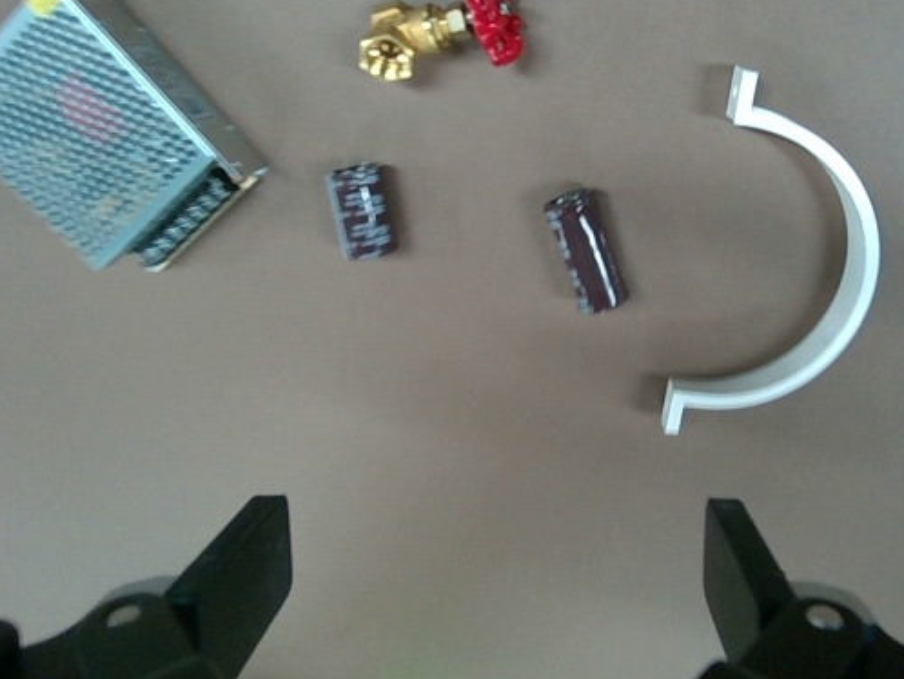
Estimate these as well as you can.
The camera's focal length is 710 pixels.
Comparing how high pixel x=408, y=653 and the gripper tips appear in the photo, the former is lower.
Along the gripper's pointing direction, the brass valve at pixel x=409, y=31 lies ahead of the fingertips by 18.1 cm.
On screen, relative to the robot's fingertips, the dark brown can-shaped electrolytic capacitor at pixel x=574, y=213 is higher.
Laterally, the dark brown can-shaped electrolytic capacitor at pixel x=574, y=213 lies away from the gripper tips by 2.7 cm right.
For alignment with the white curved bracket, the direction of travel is right.
